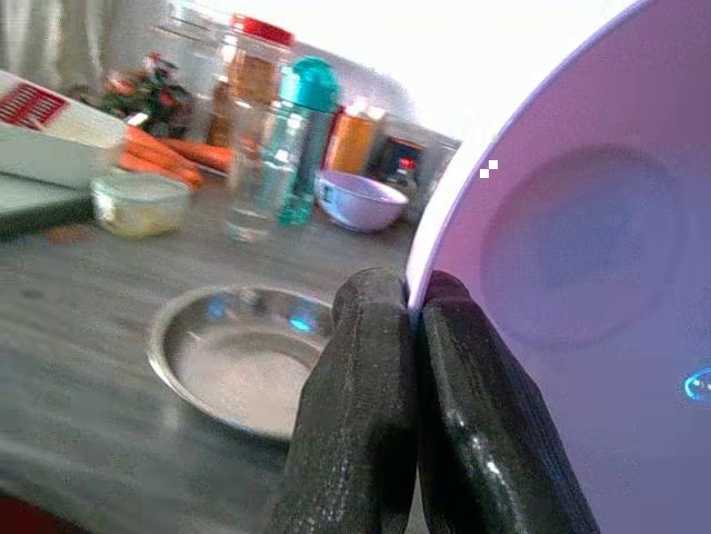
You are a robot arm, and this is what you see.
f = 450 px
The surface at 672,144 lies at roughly 4.7 inches from the camera.
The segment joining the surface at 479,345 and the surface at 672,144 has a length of 3.8 inches.
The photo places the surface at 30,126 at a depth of 17.4 inches.
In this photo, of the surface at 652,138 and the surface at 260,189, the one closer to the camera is the surface at 652,138.
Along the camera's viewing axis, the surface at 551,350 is 5.6 inches out.
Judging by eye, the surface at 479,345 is 2.6 inches from the camera.
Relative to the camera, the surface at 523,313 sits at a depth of 5.4 inches.
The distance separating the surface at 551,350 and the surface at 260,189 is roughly 16.4 inches.
